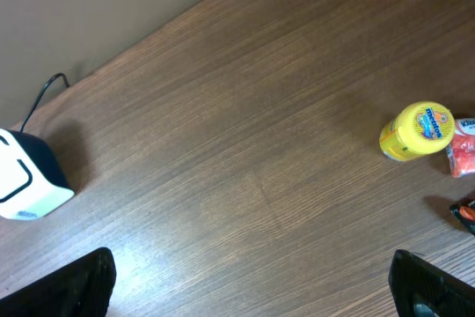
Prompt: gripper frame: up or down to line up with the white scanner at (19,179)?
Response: Down

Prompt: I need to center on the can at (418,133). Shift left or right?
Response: Right

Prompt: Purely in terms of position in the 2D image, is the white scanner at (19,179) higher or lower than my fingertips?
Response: Higher

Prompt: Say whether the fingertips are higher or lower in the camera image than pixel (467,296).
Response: Higher

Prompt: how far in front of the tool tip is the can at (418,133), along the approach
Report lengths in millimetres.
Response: 217 mm

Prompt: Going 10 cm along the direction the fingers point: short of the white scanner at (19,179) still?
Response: Yes

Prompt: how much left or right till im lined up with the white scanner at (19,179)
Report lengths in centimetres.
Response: 32.9 cm to the left

